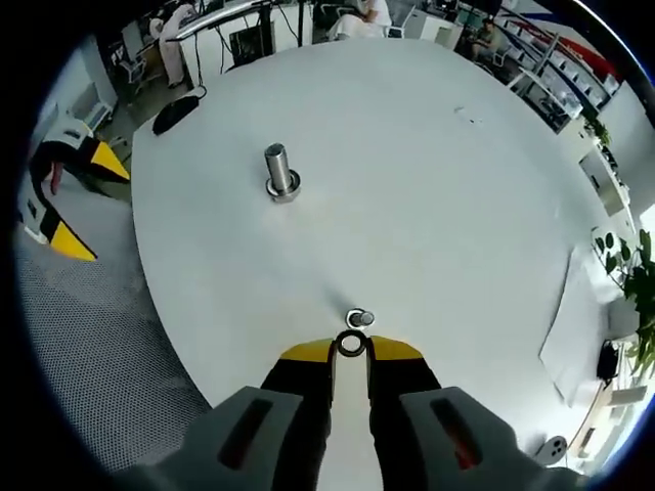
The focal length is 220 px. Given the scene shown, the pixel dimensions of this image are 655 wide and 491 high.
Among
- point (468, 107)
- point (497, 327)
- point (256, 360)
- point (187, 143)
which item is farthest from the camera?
point (468, 107)

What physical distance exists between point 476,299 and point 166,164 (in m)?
0.471

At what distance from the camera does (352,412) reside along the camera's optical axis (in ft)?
0.515

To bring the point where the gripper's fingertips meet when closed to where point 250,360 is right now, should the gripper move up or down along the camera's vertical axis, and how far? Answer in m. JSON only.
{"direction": "down", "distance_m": 0.053}

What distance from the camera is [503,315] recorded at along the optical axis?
19.9cm

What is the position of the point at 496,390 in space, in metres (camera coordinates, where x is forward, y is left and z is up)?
(0.165, -0.186, -0.177)

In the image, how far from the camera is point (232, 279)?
193 mm

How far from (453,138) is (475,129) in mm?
91

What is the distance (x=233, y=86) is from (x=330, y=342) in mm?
493

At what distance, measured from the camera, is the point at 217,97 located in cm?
30.4

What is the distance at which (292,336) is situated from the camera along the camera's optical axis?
0.180 metres

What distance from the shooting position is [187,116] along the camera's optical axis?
0.931 feet

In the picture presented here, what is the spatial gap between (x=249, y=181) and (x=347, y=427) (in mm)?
286

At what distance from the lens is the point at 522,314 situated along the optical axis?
0.660ft

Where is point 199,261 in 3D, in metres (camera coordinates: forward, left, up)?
(0.195, 0.154, -0.018)

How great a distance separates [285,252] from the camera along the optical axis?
0.680 feet

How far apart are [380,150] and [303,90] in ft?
0.656

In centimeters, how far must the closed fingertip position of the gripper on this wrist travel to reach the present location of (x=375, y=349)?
4.1

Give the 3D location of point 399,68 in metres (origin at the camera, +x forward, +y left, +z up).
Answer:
(0.392, -0.141, 0.439)

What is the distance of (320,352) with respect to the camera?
8.9 centimetres

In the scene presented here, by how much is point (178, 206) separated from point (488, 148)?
19.85 inches

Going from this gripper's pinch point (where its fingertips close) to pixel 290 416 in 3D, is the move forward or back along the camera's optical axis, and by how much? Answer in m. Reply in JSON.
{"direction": "back", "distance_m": 0.083}

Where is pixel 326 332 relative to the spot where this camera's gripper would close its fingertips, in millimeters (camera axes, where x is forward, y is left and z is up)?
(56, 26, -25)

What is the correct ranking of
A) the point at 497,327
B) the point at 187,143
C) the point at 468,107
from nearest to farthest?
1. the point at 497,327
2. the point at 187,143
3. the point at 468,107

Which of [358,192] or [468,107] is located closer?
[358,192]

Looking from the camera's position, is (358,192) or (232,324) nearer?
(232,324)

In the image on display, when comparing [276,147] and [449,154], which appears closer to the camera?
[276,147]
